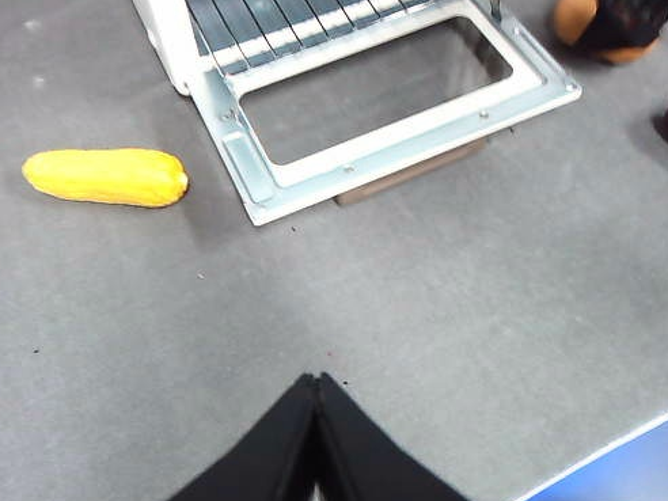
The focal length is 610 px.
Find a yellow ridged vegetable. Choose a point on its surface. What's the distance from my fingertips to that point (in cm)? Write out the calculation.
Where the fingertips would meet: at (319, 417), depth ~ 12.3 cm
Yellow ridged vegetable: at (133, 177), depth ~ 48.9 cm
Ahead = object depth - fingertip depth = 48.9 - 12.3 = 36.6 cm
Right of the fingertips ~ -14.4 cm
Down from the fingertips ~ -10.3 cm
Total distance = sqrt(ahead**2 + right**2 + down**2) = sqrt(36.6**2 + (-14.4)**2 + (-10.3)**2) = 40.7 cm
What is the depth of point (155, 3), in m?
0.447
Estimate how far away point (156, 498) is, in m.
0.422
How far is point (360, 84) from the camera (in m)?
0.574
